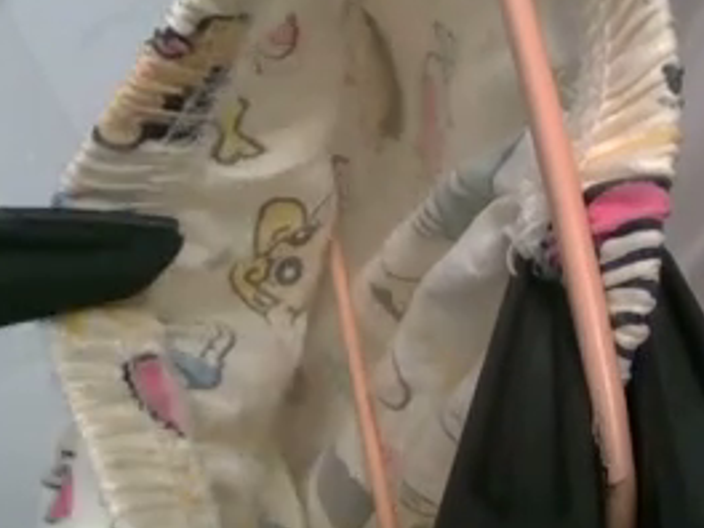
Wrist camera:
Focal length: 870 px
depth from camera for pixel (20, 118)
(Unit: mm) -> It's roughly 1390 mm from the lens.
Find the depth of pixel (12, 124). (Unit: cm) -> 138.0 cm from the camera.
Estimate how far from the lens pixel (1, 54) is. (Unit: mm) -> That's 1442 mm.
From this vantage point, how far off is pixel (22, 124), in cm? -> Looks like 138.3 cm.
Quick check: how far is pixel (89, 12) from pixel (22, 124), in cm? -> They're about 25.7 cm apart.
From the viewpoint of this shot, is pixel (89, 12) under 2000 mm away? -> yes
